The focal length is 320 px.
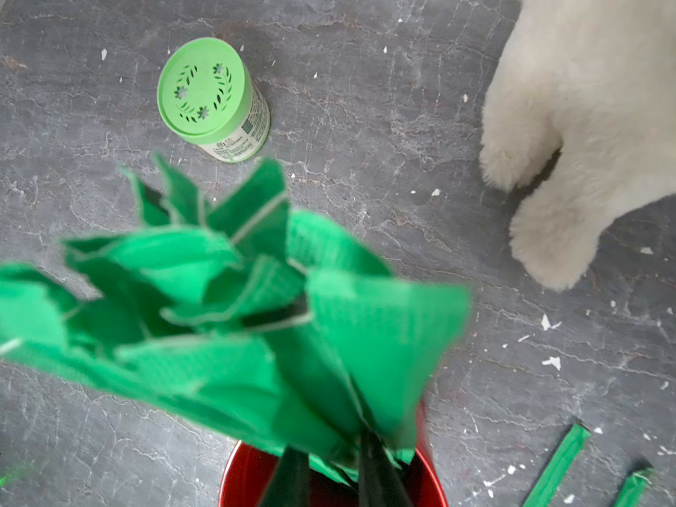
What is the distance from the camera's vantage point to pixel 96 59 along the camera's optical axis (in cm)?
31.0

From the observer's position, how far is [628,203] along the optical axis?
15.3cm

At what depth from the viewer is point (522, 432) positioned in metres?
0.212

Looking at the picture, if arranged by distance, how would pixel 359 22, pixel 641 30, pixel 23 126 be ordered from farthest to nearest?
pixel 23 126, pixel 359 22, pixel 641 30

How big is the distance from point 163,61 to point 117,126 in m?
0.070

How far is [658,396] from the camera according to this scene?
0.200m

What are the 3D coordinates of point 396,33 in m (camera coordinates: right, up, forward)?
(0.045, 0.159, 0.255)

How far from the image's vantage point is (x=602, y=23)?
14.1cm

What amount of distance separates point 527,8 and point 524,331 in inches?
7.12

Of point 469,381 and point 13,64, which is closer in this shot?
point 469,381

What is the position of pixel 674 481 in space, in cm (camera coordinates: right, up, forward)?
(20.6, -13.0, 19.5)

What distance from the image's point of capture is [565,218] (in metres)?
0.179

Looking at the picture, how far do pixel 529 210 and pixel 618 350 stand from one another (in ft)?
0.344

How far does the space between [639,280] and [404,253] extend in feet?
0.494

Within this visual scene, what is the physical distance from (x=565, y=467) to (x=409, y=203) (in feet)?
0.627

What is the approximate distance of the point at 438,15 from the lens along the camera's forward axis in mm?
250

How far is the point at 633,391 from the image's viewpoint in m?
0.203

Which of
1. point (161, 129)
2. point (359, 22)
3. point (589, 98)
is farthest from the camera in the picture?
point (161, 129)

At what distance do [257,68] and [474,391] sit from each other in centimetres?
28.9

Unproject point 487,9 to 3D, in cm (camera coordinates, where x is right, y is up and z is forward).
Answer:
(11.0, 16.8, 24.3)

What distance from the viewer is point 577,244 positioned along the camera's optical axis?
0.603 ft

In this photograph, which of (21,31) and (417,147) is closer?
(417,147)

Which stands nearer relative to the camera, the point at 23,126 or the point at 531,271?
the point at 531,271
